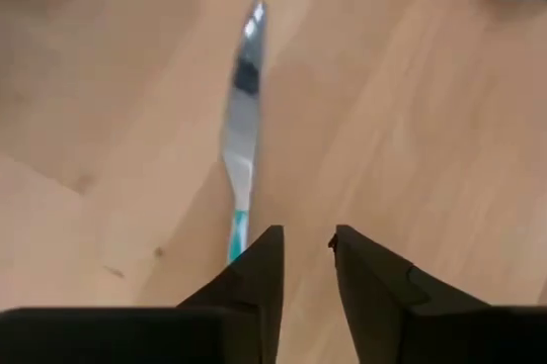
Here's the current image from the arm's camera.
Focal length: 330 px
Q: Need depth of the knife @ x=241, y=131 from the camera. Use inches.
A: 6.8 in
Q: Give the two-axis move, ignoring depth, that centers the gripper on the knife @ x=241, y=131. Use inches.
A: Left by 1.1 in / up by 0.9 in
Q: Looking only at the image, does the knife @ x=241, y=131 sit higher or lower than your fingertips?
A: Higher
